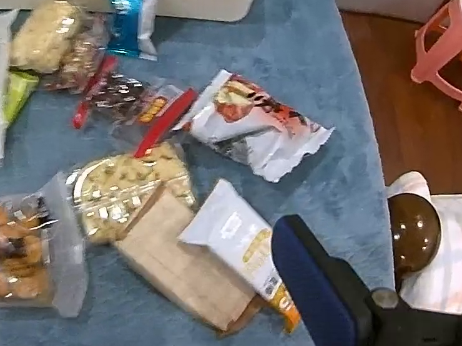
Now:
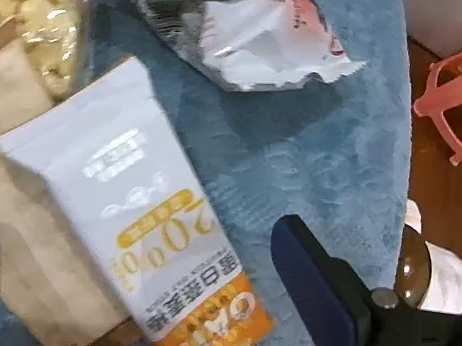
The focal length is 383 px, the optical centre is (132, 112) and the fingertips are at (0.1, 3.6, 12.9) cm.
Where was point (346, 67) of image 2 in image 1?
[323, 137]
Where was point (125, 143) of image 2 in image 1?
[233, 219]
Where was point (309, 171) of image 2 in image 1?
[319, 195]
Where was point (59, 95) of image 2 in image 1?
[192, 206]
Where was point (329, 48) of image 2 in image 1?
[311, 131]
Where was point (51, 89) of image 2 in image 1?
[187, 204]
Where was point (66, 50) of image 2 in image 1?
[186, 182]
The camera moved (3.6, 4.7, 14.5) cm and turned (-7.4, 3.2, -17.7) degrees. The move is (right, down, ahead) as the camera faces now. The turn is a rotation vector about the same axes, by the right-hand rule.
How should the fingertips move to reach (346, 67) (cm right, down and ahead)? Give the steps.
Same point in image 1: (323, 137)
Lens distortion: too large to triangulate
Depth ≈ 14.7 cm
Right of the camera ≈ 9.3 cm
Down from the camera ≈ -2.0 cm
Offset = (right, down, depth) - fingertips = (9.3, -2.0, 14.7) - (0.1, 3.6, 12.9) = (9.2, -5.6, 1.8) cm
Is that point where the fingertips would close? no
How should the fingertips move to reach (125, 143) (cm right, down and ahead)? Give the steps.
Same point in image 1: (233, 219)
Lens distortion: small
Corrected for the turn = (233, 219) rotated by (7.4, -3.2, 17.7) degrees = (180, 188)
Parallax in x = 180 - 125 = 55 px
Pixels from centre = 180 - 132 = 48 px
Depth = (focal length * move right - pixels from centre * move ahead) / parallax = (383 * 3.6 - 48 * 14.5) / 55 = (1378.8 - 696) / 55 = 682.8 / 55 = 12.4 cm
Right of the camera = (x - centre x) * depth / focal length = (125 - 132) * 12.4 / 383 = -0.2 cm
Down from the camera = (y - centre y) * depth / focal length = (143 - 112) * 12.4 / 383 = 1.0 cm
Offset = (right, down, depth) - fingertips = (-0.2, 1.0, 12.4) - (0.1, 3.6, 12.9) = (-0.3, -2.6, -0.5) cm
Is that point where the fingertips would close? no
